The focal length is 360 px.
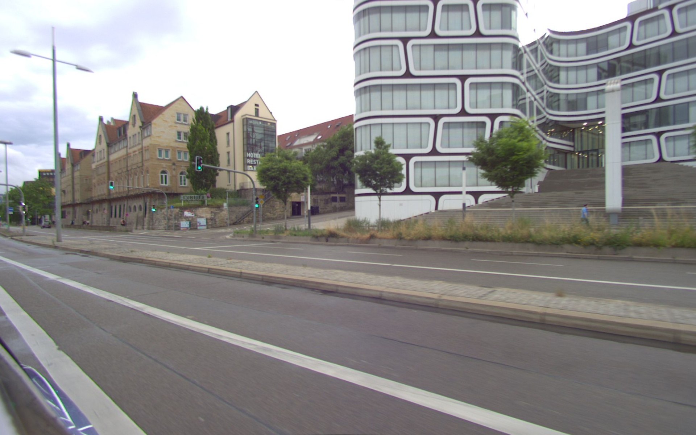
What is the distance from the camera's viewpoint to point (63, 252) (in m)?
19.4

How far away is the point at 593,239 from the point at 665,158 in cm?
3952

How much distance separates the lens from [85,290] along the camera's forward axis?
7.97 metres

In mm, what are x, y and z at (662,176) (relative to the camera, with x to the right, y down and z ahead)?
(30860, -3700, 34930)

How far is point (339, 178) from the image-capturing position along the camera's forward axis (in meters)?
64.1

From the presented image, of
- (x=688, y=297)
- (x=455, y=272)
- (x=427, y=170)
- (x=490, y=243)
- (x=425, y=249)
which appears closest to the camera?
(x=688, y=297)

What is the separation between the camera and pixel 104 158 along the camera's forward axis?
72.0 metres

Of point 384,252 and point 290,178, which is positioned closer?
point 384,252

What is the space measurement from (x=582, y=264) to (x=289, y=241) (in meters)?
17.9

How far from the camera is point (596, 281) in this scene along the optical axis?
8.32m

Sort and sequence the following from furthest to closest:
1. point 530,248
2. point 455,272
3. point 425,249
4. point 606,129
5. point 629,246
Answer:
point 606,129, point 425,249, point 530,248, point 629,246, point 455,272

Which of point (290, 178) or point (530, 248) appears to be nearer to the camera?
point (530, 248)

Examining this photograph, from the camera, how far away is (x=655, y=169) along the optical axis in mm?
38863

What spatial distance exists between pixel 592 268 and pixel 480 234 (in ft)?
22.4

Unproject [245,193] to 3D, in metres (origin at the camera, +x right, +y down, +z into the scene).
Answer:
(-14.74, -3.39, 54.64)

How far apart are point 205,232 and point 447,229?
34.0m

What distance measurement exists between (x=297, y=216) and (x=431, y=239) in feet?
140

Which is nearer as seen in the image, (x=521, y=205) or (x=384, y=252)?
(x=384, y=252)

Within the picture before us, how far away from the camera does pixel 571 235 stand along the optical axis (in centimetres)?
1511

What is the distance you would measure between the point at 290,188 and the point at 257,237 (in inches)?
182

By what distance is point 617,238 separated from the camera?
1411 centimetres

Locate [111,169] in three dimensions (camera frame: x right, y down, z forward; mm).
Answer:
(-44695, -8906, 69981)

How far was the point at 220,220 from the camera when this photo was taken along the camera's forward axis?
48515 mm
